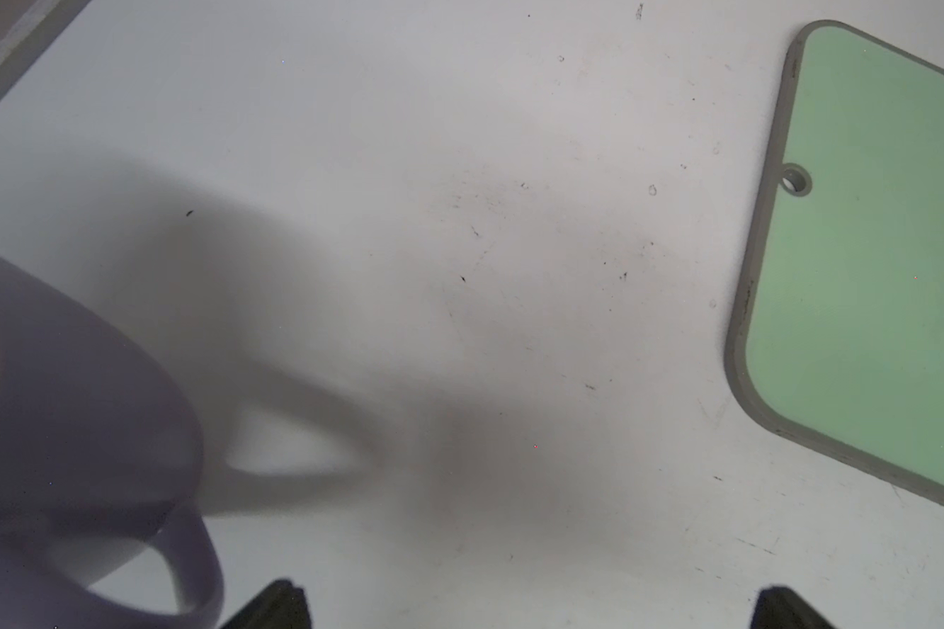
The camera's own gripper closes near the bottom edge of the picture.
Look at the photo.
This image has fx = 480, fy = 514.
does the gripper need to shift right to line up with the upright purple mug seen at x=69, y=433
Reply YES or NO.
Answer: NO
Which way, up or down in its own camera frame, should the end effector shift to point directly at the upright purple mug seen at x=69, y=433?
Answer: up
